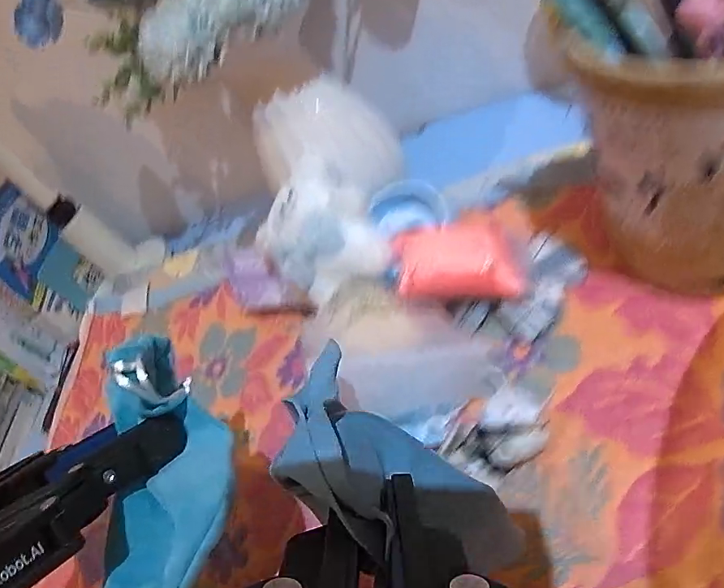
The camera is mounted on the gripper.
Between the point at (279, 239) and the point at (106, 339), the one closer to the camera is the point at (279, 239).
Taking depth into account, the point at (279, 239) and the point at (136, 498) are 16.7 centimeters apart.
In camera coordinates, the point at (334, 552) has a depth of 8.7 centimeters.
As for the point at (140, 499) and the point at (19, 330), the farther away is the point at (19, 330).
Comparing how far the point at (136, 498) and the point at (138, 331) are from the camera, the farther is the point at (138, 331).
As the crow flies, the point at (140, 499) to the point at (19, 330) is 46.4 centimeters.
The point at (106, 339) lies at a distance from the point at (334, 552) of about 47.4 centimeters.
